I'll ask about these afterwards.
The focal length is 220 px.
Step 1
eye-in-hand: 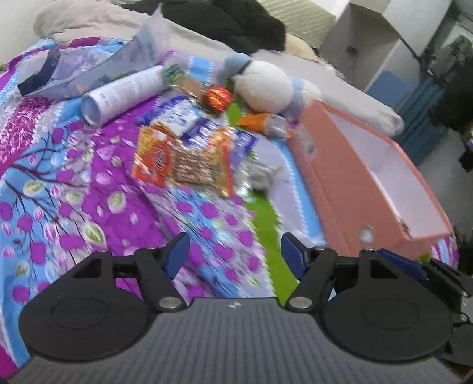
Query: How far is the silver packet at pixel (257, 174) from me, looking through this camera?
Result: roughly 12.7 inches
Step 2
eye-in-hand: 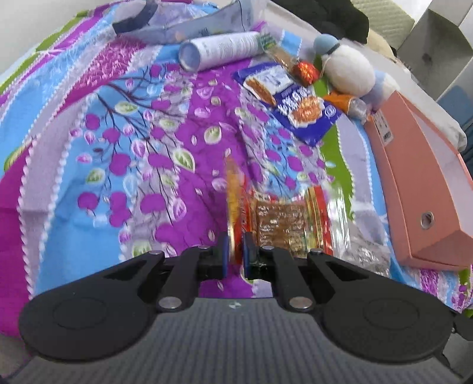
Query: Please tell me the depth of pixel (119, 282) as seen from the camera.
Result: roughly 2.5 inches
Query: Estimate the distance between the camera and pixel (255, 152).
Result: roughly 9.9 inches
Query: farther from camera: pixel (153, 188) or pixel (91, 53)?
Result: pixel (91, 53)
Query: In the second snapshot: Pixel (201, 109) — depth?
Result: roughly 10.3 inches
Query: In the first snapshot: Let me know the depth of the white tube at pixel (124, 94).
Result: roughly 11.7 inches
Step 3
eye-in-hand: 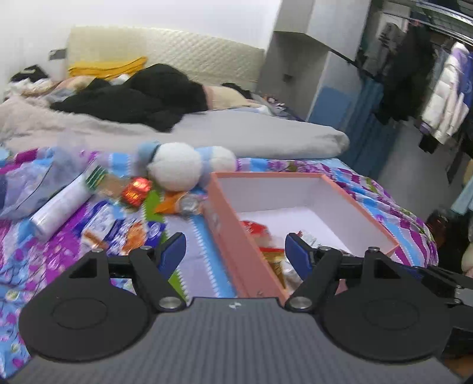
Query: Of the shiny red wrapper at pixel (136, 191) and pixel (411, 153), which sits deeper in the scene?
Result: pixel (411, 153)
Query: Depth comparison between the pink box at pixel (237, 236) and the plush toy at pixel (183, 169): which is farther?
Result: the plush toy
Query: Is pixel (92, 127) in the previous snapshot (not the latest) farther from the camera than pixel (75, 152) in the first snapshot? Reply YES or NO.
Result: NO
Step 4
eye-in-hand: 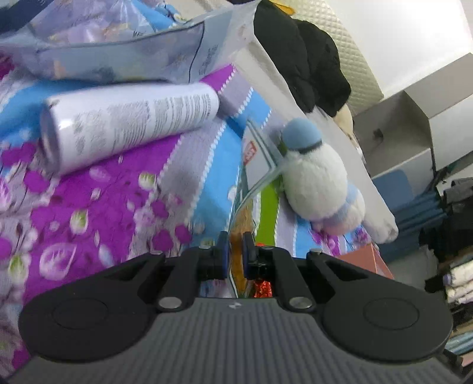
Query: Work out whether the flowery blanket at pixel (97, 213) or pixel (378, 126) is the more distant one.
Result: pixel (378, 126)
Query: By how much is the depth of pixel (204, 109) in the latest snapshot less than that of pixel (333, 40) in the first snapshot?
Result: 57.2 inches
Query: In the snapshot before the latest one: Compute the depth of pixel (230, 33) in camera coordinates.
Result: roughly 68.2 inches
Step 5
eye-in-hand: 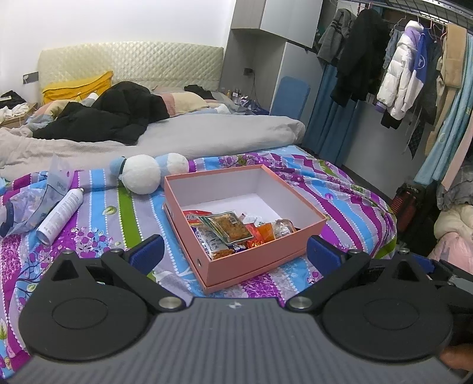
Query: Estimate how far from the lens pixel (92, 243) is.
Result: roughly 18.6 inches
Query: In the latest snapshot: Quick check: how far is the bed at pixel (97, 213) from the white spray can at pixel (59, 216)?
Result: roughly 5.0 inches
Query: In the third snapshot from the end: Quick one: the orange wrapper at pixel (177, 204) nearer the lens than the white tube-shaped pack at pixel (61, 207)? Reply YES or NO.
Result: NO
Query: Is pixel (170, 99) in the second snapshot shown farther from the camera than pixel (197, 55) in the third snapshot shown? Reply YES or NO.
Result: NO
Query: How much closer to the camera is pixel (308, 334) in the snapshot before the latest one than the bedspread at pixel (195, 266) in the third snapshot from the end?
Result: 13.4 inches
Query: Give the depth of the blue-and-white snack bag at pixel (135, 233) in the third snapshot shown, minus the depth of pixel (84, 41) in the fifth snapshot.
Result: -34.8 inches
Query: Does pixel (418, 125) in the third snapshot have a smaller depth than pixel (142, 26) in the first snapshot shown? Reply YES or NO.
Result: NO
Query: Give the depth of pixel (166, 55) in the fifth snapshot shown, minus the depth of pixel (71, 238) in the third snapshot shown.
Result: 54.2 inches
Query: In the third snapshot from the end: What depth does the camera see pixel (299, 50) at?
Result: roughly 78.1 inches
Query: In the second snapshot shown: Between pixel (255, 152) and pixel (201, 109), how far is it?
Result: roughly 3.4 inches
